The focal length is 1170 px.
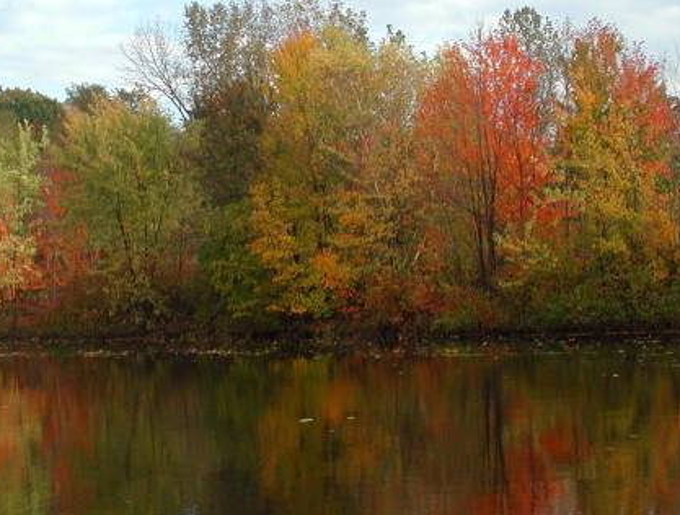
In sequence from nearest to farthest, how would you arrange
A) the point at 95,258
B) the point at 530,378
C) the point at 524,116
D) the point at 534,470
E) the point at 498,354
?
the point at 534,470 → the point at 530,378 → the point at 498,354 → the point at 524,116 → the point at 95,258

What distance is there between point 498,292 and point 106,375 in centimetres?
1418

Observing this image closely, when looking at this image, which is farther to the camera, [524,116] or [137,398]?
[524,116]

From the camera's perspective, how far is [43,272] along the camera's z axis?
175 feet

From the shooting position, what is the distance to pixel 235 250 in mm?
45143

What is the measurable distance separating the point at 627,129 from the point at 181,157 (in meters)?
19.1

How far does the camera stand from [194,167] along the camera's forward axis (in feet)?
156

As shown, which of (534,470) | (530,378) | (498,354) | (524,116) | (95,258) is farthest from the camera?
(95,258)

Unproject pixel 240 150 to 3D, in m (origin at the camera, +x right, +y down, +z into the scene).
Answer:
(-3.90, -4.19, 45.81)

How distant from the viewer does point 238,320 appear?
152 ft

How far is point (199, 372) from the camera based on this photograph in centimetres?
3330

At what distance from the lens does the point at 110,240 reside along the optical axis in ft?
162

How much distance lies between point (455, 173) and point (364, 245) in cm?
415

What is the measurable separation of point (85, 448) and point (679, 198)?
25.5 meters

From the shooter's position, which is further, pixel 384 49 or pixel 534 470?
pixel 384 49

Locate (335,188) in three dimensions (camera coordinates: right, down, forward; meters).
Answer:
(-0.18, -2.58, 43.37)

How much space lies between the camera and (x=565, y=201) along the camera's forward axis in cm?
3944

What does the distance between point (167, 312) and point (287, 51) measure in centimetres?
1192

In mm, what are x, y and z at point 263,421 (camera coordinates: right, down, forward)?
(-1375, 2943, 21076)

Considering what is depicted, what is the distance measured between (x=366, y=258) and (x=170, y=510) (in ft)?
95.4

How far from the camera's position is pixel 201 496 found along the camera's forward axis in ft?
46.8

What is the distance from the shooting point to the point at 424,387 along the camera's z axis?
1014 inches

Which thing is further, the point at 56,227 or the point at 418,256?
the point at 56,227
